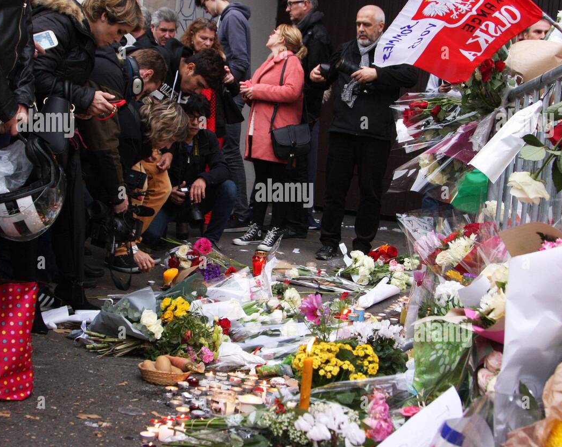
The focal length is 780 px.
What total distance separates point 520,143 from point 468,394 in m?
1.01

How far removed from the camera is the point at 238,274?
5.05 metres

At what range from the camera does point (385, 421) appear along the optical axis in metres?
2.37

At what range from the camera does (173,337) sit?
3830mm

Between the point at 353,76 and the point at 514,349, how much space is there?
484 cm

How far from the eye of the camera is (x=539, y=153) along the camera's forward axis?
2591 mm

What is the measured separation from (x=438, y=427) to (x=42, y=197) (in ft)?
6.96

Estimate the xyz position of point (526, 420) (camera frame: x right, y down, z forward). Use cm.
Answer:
(64, 51, 202)

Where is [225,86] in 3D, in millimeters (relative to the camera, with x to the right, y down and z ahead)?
(-535, -1312, 7489)

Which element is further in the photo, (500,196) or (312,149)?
(312,149)

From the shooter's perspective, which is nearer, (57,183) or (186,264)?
(57,183)

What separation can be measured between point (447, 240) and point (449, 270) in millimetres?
310

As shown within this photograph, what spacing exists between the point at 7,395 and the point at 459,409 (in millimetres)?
1906

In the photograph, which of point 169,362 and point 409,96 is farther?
point 409,96

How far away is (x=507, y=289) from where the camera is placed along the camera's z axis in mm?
2024

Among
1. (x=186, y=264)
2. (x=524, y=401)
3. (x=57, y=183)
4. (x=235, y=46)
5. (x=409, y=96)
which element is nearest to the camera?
(x=524, y=401)

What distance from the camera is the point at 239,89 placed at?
761 centimetres

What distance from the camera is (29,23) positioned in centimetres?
369

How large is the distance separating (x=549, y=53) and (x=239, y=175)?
5278mm

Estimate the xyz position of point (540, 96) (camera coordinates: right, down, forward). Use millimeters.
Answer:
(1103, -543, 3316)

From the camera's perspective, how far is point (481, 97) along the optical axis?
3839 millimetres

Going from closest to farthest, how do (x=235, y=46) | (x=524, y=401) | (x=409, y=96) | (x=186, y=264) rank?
(x=524, y=401) < (x=409, y=96) < (x=186, y=264) < (x=235, y=46)

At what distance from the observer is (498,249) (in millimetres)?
2767
